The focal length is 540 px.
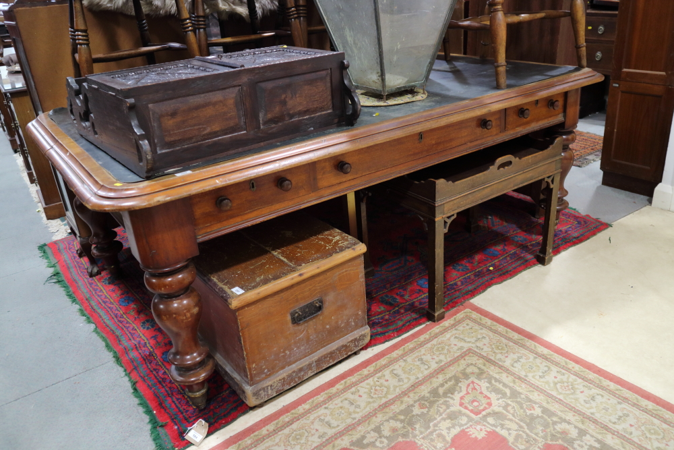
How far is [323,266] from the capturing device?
1.64 metres

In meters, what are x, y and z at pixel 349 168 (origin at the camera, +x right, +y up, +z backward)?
(0.04, 0.17, -1.61)

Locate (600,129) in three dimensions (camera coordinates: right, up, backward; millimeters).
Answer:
(1996, 726, -4059)

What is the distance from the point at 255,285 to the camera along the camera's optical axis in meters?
1.55

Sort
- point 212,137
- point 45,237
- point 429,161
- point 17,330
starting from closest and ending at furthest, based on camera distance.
point 212,137 → point 429,161 → point 17,330 → point 45,237

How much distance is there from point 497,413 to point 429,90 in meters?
1.17

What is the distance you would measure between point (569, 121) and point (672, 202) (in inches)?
36.4

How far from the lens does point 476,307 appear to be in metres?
2.08

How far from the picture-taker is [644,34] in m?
2.70

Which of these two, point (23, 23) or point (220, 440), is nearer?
point (220, 440)

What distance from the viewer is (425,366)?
1.79m

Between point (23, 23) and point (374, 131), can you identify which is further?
point (23, 23)

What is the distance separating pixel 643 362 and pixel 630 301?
38 centimetres

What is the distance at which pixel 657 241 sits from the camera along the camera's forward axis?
2469mm

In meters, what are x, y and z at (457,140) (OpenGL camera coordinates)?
(0.42, 0.30, -1.88)

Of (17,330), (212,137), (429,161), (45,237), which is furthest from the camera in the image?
(45,237)

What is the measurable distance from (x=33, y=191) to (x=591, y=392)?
3.62m

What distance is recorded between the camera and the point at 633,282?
218 cm

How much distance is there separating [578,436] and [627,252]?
1.19 metres

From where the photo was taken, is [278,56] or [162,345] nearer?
[278,56]

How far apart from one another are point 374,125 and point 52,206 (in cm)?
241

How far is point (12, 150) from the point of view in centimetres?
473

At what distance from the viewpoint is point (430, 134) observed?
179cm
